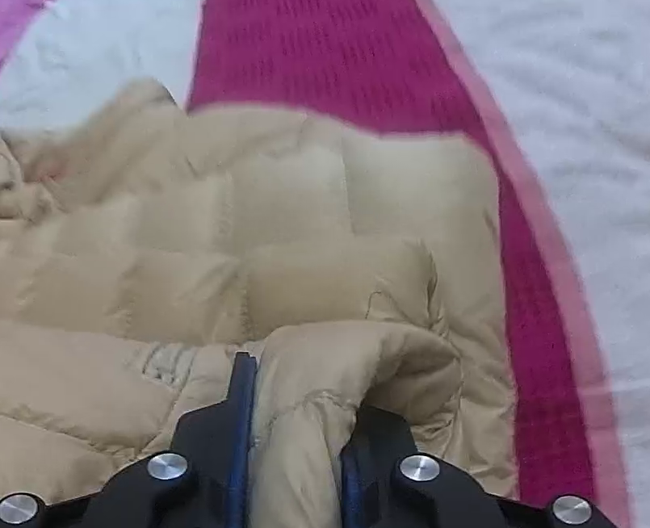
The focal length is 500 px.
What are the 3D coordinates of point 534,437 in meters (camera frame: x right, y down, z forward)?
(0.075, 0.061, 0.158)

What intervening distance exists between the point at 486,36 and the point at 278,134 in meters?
0.162

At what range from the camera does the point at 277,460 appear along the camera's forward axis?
0.292ft

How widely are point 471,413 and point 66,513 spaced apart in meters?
0.114

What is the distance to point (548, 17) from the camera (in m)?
0.286

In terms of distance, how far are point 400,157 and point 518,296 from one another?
7.3cm

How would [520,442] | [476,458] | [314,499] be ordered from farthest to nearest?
[520,442] → [476,458] → [314,499]

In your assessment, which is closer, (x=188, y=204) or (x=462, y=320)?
(x=462, y=320)

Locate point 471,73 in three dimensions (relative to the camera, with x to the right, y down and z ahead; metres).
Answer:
(0.089, -0.113, 0.273)

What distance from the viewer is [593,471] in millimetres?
145

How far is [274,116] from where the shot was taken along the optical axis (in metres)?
0.251

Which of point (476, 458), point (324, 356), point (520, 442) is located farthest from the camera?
point (520, 442)

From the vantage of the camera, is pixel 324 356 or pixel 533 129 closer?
pixel 324 356

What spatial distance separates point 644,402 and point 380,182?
0.129m

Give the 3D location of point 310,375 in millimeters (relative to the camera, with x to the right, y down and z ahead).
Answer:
(-3, 23, 103)

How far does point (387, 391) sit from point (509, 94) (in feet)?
0.683

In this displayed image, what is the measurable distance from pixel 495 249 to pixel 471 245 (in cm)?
1.0

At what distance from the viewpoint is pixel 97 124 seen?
0.923 feet

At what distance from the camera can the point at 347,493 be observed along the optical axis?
0.264 feet

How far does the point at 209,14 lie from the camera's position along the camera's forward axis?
399 mm

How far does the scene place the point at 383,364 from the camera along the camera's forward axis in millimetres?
107

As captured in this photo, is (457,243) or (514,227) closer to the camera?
(457,243)

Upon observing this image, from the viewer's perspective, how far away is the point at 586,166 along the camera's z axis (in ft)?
0.701
